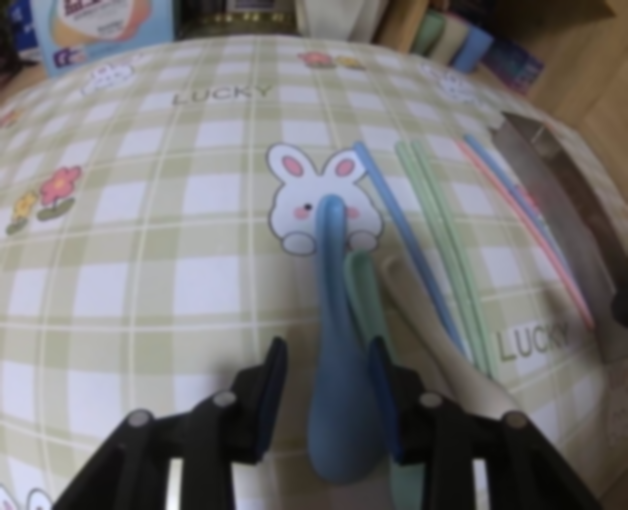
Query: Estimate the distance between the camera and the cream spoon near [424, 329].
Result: 14.5 centimeters.
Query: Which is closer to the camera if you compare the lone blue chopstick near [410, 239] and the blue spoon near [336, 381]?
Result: The blue spoon.
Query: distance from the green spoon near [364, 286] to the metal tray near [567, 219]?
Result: 21.9 centimeters.
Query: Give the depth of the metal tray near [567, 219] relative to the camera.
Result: 19.4 centimeters.
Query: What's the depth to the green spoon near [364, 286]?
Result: 14.5 centimeters.
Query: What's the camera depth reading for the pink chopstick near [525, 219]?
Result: 21.2 centimeters.
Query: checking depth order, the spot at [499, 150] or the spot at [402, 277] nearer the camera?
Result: The spot at [402, 277].
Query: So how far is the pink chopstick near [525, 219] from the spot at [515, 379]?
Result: 14.5 centimeters.
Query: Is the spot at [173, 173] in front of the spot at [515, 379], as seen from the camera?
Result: No.
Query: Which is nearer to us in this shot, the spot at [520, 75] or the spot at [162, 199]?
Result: The spot at [162, 199].
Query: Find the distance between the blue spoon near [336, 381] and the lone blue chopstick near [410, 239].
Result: 9.9 centimeters.
